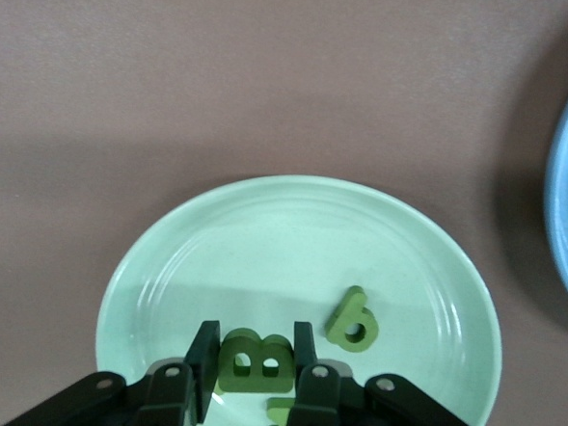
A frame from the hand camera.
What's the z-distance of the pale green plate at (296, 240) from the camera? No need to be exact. 19 cm.
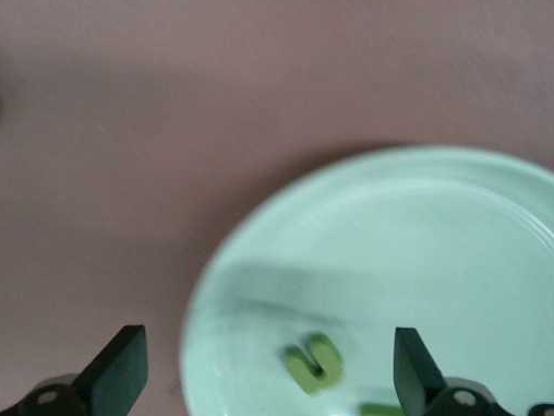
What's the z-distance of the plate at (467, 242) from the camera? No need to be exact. 18 cm.
